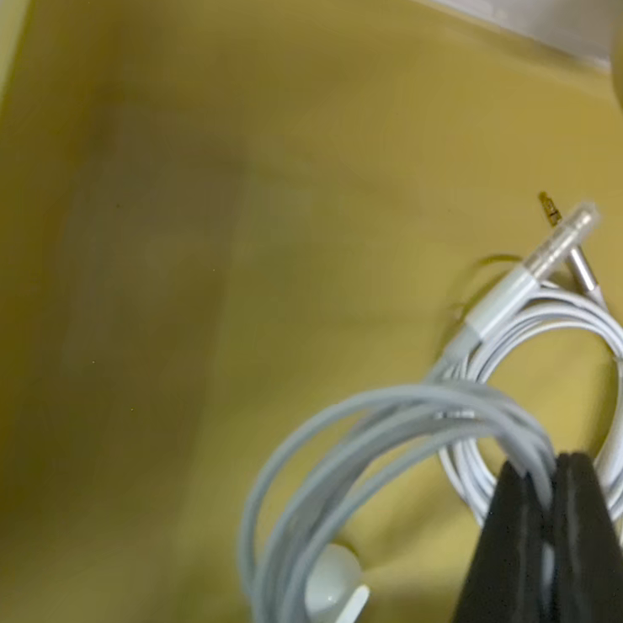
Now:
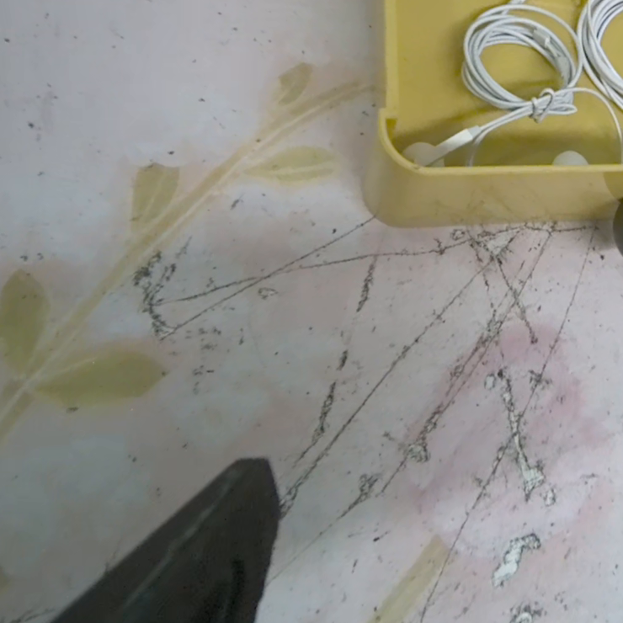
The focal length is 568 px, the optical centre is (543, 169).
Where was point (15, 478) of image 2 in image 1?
out of view
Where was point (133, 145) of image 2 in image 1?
out of view
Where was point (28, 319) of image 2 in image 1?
out of view
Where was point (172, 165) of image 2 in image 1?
out of view
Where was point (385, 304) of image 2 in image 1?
out of view
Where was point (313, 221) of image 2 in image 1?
out of view
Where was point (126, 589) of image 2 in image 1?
on the gripper
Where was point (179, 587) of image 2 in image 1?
on the gripper
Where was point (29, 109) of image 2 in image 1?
out of view
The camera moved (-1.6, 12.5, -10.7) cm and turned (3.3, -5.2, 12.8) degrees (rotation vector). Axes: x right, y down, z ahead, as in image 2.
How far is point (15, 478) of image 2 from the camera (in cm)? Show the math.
Same point in image 1: out of view, so can't triangulate
Depth ≈ 14.9 cm
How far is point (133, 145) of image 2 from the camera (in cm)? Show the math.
Same point in image 1: out of view, so can't triangulate
Depth ≈ 18.6 cm
